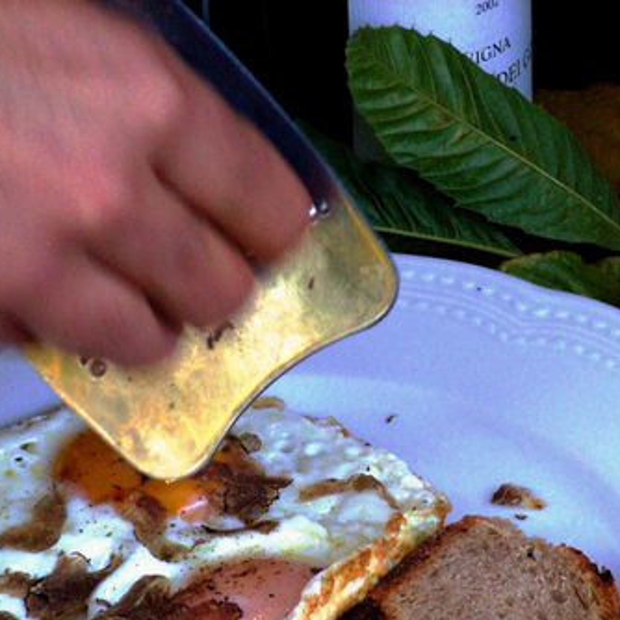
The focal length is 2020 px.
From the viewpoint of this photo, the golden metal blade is 18.9 in away.
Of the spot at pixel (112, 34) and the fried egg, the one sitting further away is the fried egg.
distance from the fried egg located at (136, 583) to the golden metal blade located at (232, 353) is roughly 2.7 in
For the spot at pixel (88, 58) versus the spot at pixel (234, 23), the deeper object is the spot at pixel (234, 23).
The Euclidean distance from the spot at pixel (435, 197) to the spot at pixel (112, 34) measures 8.0 in.
